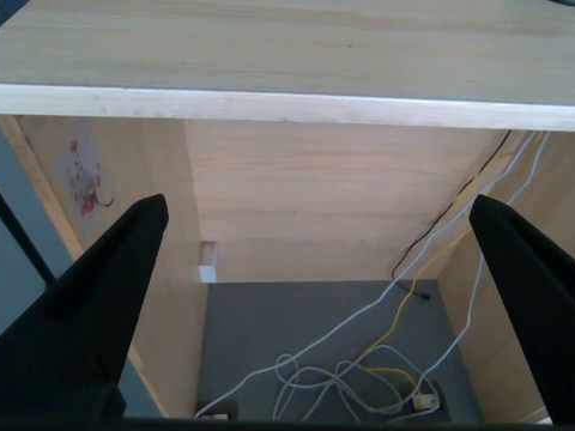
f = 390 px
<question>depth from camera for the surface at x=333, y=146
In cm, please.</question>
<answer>85.9 cm.</answer>
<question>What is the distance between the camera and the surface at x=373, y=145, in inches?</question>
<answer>33.9 in.</answer>
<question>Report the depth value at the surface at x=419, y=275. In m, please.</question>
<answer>1.240 m.</answer>
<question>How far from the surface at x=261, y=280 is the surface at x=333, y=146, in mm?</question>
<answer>528 mm.</answer>
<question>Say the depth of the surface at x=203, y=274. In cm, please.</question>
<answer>103.2 cm.</answer>
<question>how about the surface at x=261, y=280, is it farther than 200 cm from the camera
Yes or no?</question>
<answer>No.</answer>
